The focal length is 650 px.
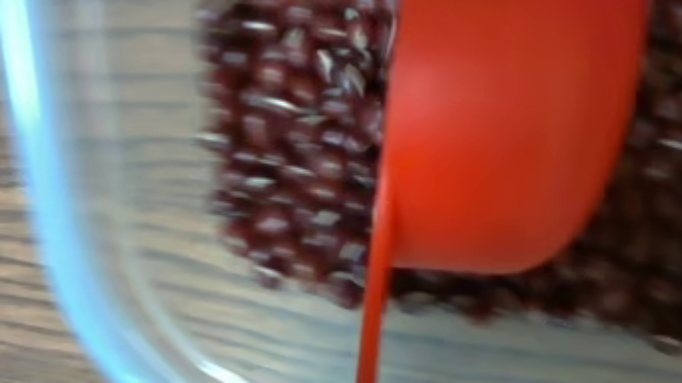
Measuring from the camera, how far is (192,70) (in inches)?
6.46

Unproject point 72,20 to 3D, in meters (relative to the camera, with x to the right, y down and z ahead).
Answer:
(-0.067, -0.042, 0.168)

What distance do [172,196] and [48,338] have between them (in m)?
0.067

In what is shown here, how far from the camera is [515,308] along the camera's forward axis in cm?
12.5

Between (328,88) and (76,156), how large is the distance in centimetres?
9.2

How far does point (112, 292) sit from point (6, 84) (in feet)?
0.205

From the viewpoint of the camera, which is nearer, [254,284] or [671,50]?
[671,50]

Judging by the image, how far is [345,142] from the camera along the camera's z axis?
0.396 ft

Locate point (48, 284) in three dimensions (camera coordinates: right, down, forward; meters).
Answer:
(-0.086, 0.028, 0.193)

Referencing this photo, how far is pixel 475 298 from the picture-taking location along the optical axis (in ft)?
0.413

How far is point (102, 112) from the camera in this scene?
0.173 metres

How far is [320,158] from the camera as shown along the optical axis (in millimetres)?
123

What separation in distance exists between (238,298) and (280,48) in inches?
3.28

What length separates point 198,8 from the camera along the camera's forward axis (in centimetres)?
15.9

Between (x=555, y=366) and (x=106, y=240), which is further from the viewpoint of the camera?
(x=106, y=240)

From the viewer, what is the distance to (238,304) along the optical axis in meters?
0.180

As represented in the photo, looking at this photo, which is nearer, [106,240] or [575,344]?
[575,344]
